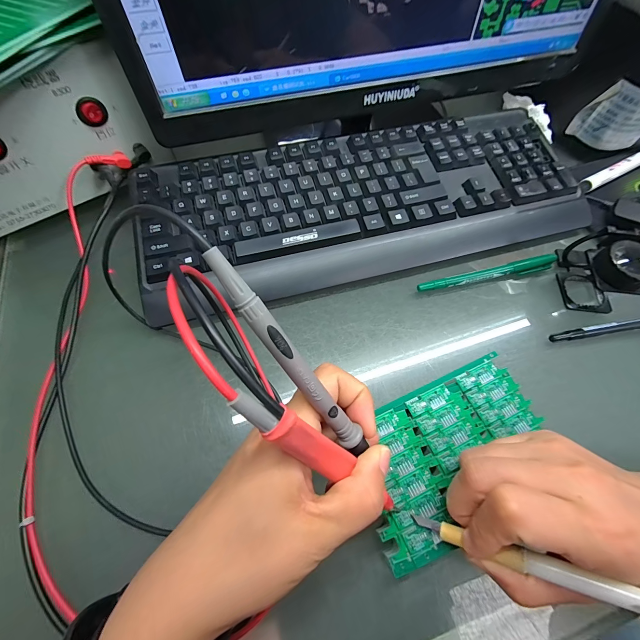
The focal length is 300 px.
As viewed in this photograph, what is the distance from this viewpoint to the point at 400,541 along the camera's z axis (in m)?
0.179

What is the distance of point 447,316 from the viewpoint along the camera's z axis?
10.57 inches

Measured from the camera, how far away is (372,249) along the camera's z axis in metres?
0.278

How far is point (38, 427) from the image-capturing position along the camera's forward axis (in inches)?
8.46

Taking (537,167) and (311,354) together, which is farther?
(537,167)

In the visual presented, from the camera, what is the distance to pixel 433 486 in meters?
0.192

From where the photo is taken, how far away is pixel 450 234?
29.0 cm

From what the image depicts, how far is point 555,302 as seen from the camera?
0.281 metres

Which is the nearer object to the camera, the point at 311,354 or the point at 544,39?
the point at 311,354

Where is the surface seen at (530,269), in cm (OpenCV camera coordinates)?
(20.2, -4.9, 28.8)

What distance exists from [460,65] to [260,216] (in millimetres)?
240

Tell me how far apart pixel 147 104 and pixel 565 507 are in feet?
1.228

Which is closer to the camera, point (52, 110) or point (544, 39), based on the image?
point (52, 110)

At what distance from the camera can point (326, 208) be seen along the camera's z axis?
27.7cm

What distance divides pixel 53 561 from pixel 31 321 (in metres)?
0.196

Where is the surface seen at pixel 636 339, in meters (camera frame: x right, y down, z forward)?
(0.277, 0.017, 0.262)

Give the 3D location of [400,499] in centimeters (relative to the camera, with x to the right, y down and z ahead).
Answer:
(5.0, 11.3, 18.8)

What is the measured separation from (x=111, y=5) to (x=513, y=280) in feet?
1.219

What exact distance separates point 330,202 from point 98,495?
287 mm

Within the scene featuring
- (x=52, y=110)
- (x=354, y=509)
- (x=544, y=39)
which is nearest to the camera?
(x=354, y=509)

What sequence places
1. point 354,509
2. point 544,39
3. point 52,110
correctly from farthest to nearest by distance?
point 544,39, point 52,110, point 354,509

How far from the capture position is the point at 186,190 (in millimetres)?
275

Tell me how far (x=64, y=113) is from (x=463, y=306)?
378 millimetres
